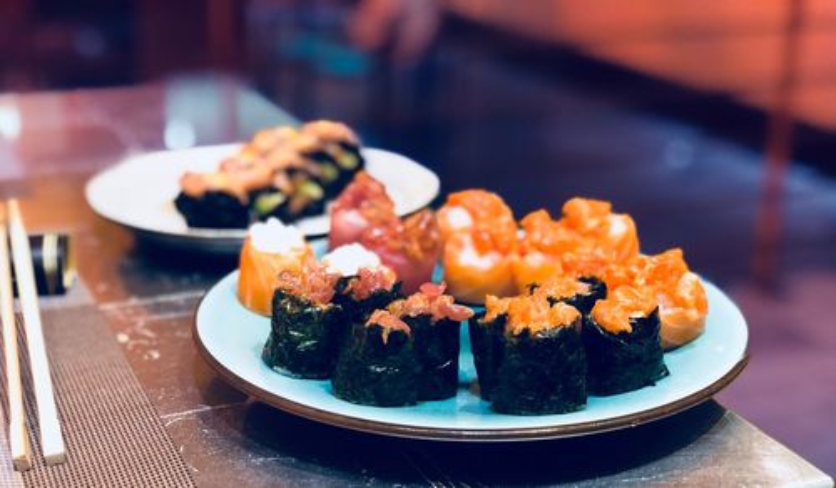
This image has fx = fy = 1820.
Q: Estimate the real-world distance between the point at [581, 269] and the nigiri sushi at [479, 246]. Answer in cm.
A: 8.1
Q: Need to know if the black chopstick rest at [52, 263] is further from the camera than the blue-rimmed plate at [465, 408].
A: yes
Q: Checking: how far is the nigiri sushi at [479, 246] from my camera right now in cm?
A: 98.4
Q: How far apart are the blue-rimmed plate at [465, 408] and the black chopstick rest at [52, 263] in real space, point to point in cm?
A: 31.9
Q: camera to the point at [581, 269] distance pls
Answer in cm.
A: 92.0
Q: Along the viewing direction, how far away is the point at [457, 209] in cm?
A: 101.8
